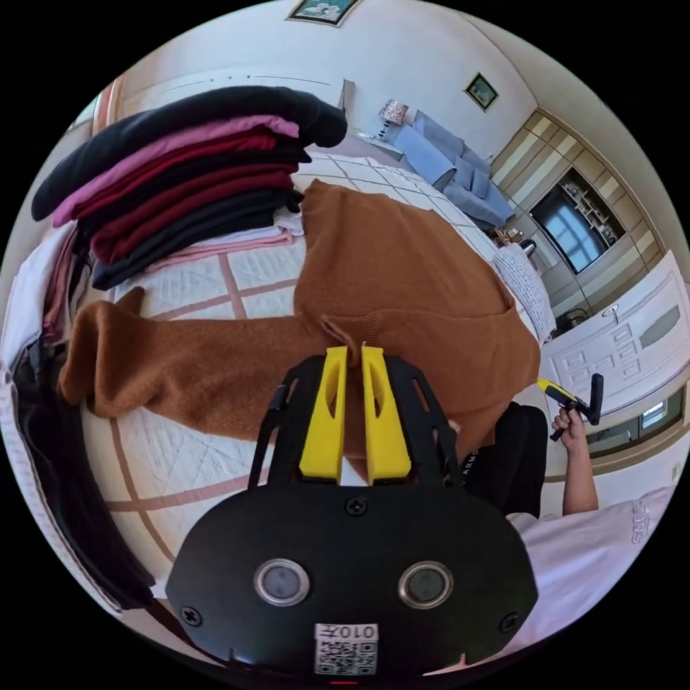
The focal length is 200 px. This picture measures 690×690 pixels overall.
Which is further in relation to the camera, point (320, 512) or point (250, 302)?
point (250, 302)

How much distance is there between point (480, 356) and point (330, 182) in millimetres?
620

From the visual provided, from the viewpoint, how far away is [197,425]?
157mm

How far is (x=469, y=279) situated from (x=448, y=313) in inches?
7.17

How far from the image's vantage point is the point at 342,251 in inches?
12.70

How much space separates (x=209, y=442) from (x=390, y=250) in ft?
1.394

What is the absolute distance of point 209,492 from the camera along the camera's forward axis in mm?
149

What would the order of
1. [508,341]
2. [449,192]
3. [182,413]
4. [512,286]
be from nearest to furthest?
[182,413]
[508,341]
[512,286]
[449,192]

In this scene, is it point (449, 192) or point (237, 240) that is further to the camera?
point (449, 192)

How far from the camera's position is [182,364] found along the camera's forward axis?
0.503 ft

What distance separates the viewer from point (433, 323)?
1.022 ft

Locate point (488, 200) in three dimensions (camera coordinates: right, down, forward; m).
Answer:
(2.459, -2.642, 2.375)

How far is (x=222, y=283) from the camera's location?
0.246 m

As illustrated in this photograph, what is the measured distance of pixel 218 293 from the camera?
0.778 feet

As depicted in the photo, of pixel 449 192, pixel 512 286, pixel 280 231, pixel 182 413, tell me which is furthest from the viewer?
pixel 449 192

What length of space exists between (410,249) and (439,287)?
0.102 meters

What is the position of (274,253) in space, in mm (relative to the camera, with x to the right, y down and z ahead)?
(-118, -163, 297)

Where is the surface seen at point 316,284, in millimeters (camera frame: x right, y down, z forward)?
(-42, -94, 269)

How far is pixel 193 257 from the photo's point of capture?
24.4 centimetres

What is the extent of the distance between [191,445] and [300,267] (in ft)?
0.932

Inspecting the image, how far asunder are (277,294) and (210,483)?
24.6 cm

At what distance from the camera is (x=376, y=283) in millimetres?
318

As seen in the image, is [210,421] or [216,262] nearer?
[210,421]
